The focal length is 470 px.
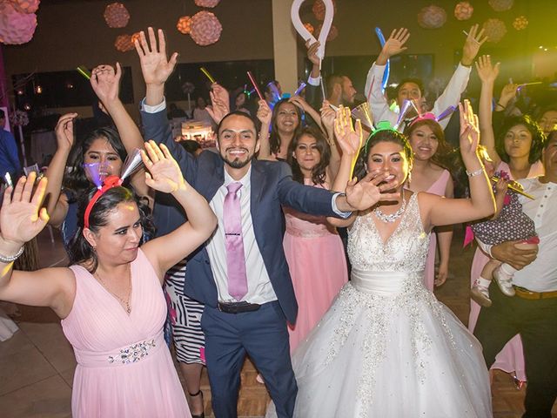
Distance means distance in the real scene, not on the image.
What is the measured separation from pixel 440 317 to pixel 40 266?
18.4 ft

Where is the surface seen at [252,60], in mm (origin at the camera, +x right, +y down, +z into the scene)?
(-661, -3822, 12211)

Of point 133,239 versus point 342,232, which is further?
point 342,232

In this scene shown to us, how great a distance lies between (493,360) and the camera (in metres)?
2.86

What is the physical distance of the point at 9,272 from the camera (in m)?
1.59

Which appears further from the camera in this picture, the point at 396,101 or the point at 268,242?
the point at 396,101

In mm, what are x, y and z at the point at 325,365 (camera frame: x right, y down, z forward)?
(251, 842, 2555)

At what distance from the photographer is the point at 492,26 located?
10.0 metres

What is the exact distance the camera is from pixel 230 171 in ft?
8.70

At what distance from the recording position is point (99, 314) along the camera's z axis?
1900 mm

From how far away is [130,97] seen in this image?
12695 millimetres

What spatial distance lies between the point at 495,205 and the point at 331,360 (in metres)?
1.22

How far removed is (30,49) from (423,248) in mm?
13218

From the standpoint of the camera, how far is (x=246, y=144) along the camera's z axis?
262cm

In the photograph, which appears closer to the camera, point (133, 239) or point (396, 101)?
point (133, 239)

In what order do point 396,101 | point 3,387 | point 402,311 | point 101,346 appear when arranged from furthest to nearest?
point 396,101, point 3,387, point 402,311, point 101,346

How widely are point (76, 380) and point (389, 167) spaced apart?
5.80 ft

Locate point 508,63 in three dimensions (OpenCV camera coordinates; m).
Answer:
(6.05, -3.83, 12.46)

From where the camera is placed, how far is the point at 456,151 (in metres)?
4.07

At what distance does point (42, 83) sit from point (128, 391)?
42.5ft

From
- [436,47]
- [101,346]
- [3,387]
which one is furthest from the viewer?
[436,47]

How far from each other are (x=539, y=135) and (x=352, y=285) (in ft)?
5.23

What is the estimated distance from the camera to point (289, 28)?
5.94m
